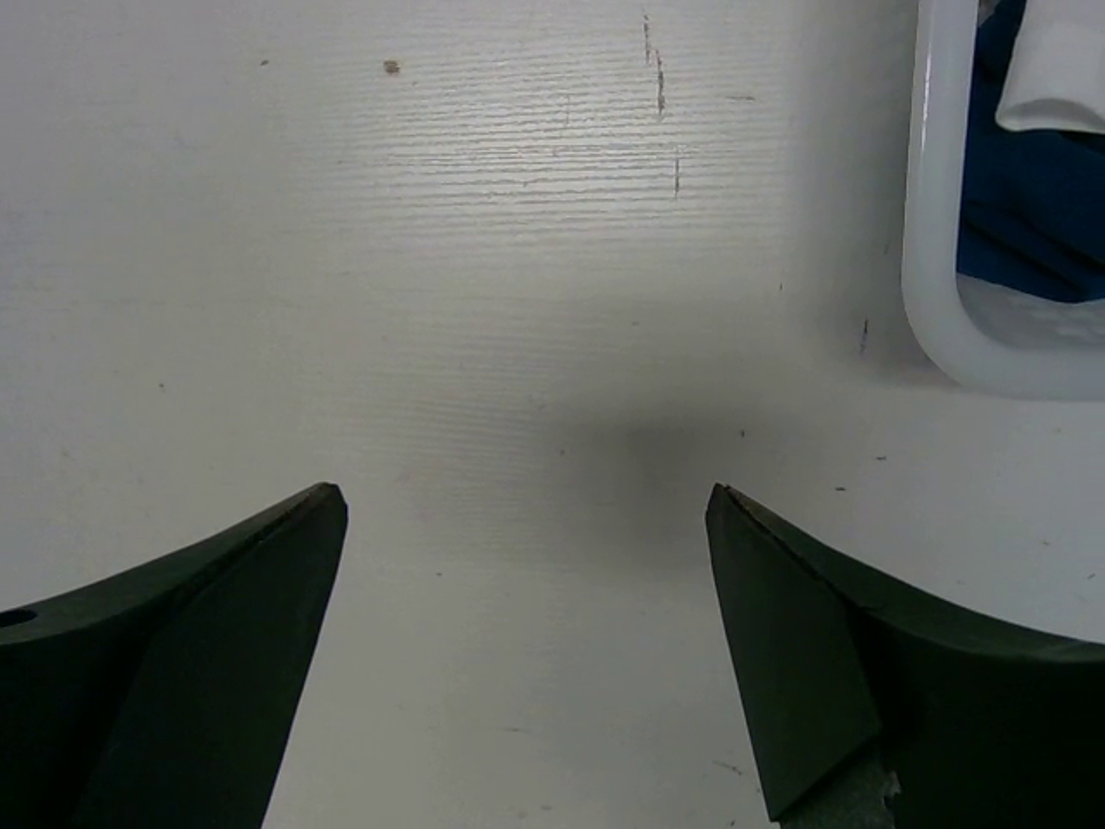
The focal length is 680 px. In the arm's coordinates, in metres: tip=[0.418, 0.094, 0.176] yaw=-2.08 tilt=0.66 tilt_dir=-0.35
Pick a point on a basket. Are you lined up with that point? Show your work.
Basket: at (933, 261)
Going straight down, the gripper lands at: (583, 378)
Error right in the picture ~ 0.102 m
Error up in the picture ~ 0.053 m
Picture right, in the arm's axes = (cos(yaw), sin(yaw)) = (cos(-2.08), sin(-2.08)) = (-0.487, -0.873)
Picture up, in the arm's axes = (-sin(yaw), cos(yaw)) = (0.873, -0.487)
Move = error right * picture right + error up * picture up = 0.102 * (-0.487, -0.873) + 0.053 * (0.873, -0.487) = (-0.003, -0.115) m
Target = tip + move = (0.418, 0.094) + (-0.003, -0.115) = (0.415, -0.021) m
Length of the move = sqrt((-0.003)**2 + (-0.115)**2) = 0.115 m
Lined up (within 0.02 m)? 0.115 >= 0.02, so no
